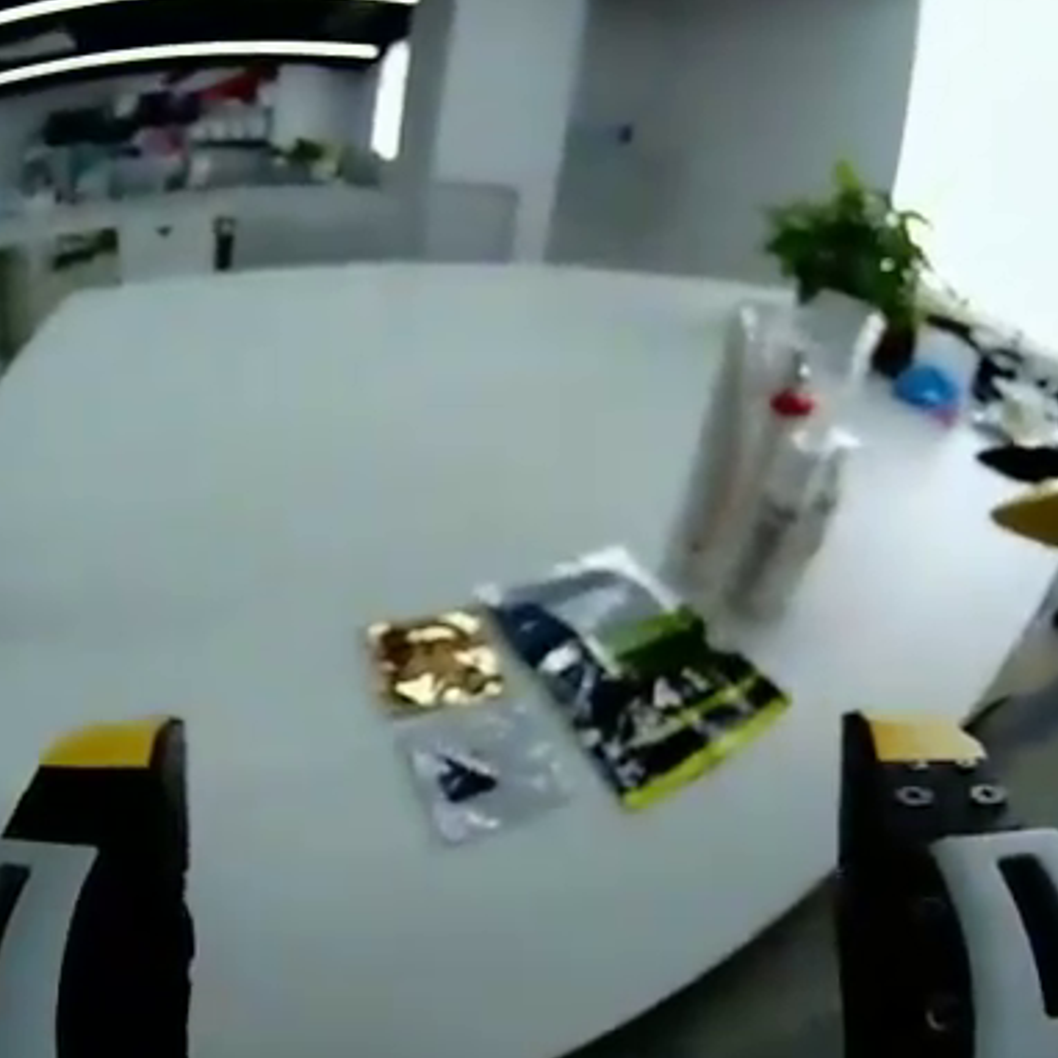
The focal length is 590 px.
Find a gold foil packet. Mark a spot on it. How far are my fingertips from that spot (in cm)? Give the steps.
Where the fingertips would meet: at (483, 697), depth ≈ 12.4 cm
Gold foil packet: at (433, 660), depth ≈ 29.4 cm
Ahead = object depth - fingertip depth = 29.4 - 12.4 = 17.0 cm
Right of the fingertips ≈ -2.9 cm
Down from the fingertips ≈ 4.8 cm
Distance = sqrt(ahead^2 + right^2 + down^2) = sqrt(17.0^2 + (-2.9)^2 + 4.8^2) = 17.9 cm
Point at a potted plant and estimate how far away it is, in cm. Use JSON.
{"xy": [854, 258], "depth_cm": 85.2}
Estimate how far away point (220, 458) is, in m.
0.44
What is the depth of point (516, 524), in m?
0.41
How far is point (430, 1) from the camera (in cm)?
220.5
